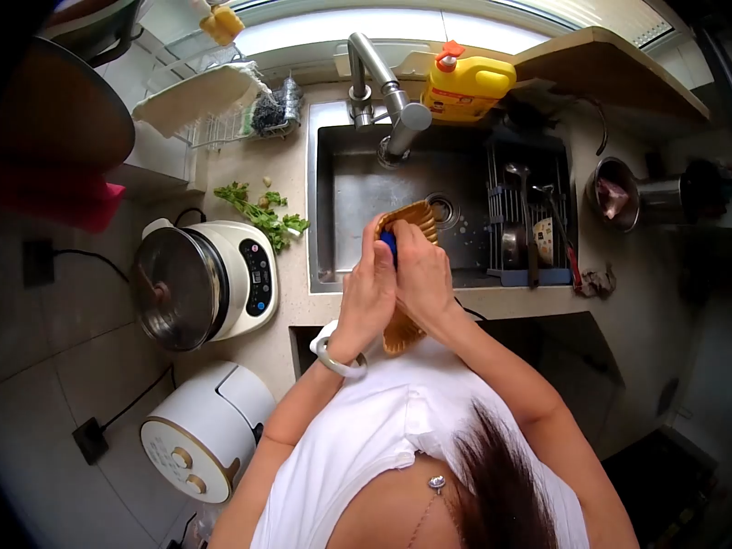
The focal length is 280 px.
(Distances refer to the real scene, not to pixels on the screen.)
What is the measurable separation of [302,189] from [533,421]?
1.967 feet

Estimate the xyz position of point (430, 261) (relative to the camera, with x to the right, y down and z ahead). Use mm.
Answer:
(70, -15, 303)

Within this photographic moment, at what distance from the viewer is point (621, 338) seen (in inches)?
24.10

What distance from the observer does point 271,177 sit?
58.5 cm

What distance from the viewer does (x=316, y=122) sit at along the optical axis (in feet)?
1.875

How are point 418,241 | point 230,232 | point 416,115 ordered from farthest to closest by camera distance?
point 230,232, point 418,241, point 416,115

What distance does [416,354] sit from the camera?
0.389m

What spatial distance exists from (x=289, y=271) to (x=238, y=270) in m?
0.114

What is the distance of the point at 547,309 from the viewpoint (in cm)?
61.4

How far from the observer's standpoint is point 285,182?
0.588m

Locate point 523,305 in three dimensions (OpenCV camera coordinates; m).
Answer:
(0.384, 0.072, 0.609)

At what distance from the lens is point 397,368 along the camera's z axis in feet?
1.177

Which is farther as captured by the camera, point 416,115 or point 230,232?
point 230,232

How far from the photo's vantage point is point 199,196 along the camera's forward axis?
1.853ft

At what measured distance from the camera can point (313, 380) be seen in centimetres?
32.4

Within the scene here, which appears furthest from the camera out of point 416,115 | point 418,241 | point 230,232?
point 230,232

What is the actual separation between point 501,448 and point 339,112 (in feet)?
2.200

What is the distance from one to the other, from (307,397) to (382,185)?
63.2 centimetres

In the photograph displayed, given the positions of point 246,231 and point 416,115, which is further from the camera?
point 246,231

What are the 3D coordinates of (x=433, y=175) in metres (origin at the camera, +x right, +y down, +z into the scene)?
(0.232, -0.350, 0.927)

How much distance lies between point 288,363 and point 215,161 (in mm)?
526

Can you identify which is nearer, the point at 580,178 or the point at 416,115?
the point at 416,115

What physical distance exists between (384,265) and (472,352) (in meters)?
0.140
